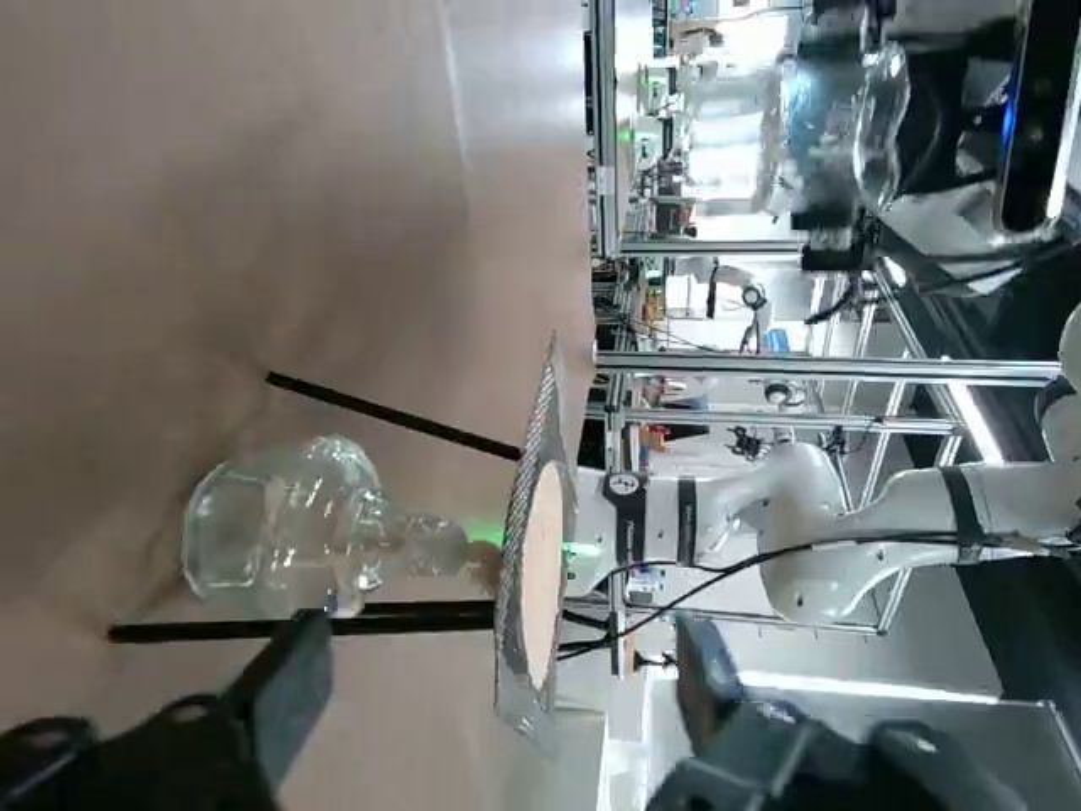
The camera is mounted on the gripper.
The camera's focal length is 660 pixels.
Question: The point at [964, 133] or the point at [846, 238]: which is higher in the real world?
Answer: the point at [964, 133]

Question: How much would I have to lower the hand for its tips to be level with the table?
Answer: 13.5 centimeters

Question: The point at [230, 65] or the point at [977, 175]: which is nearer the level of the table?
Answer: the point at [230, 65]

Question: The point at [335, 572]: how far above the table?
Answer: 5.5 centimeters

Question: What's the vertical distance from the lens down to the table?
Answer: 17.0 centimeters

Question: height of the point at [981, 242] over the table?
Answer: 32.6 centimeters

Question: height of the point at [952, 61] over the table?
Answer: 29.6 centimeters

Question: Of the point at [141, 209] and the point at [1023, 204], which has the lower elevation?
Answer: the point at [141, 209]

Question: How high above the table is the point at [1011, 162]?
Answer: 31.7 centimeters

